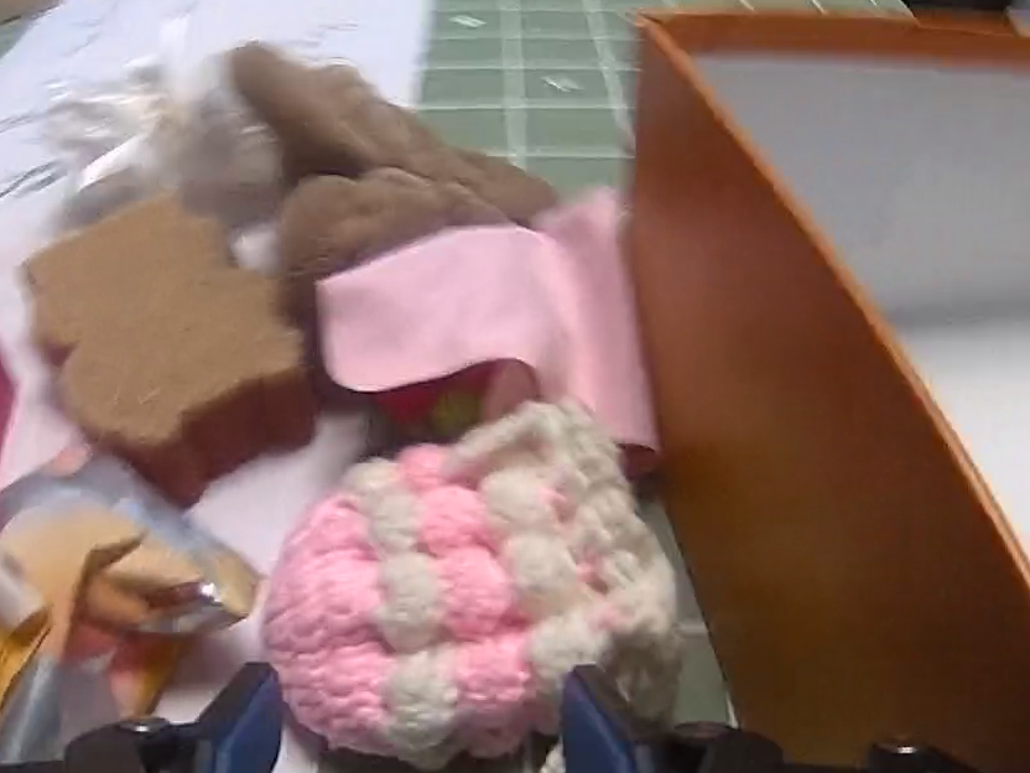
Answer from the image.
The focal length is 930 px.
Q: Who is nearer to the camera, the orange-rimmed box at (1004,315) or the knitted hat at (433,606)?
A: knitted hat
Q: Can you estimate how wide the knitted hat at (433,606) actually is in m? Just the number.
A: 0.089
